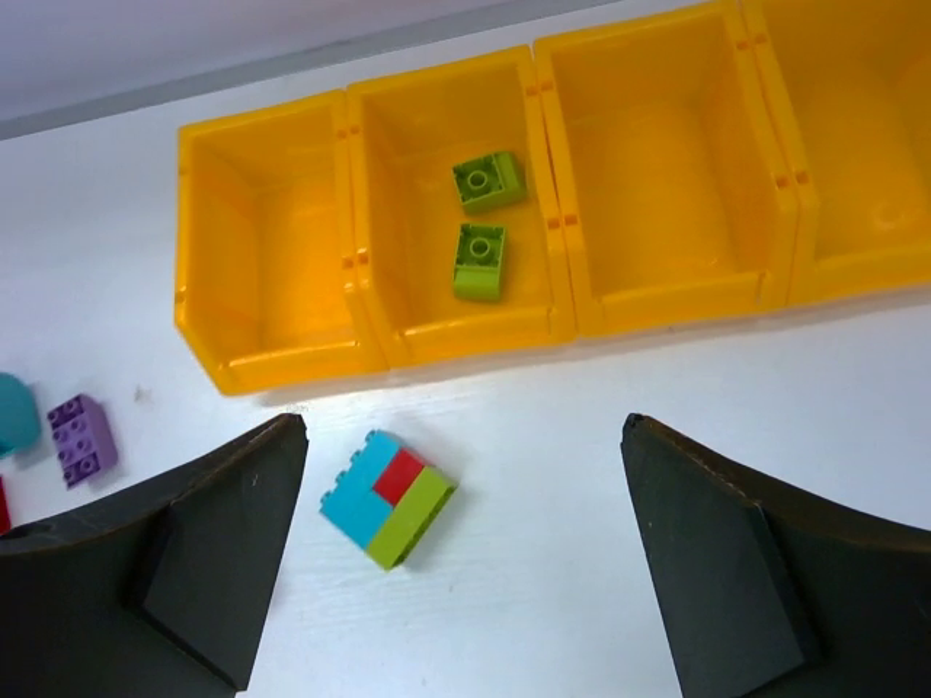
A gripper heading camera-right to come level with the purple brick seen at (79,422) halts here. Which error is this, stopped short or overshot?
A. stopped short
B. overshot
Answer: B
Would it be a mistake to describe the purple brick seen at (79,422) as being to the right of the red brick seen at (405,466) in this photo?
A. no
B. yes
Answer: B
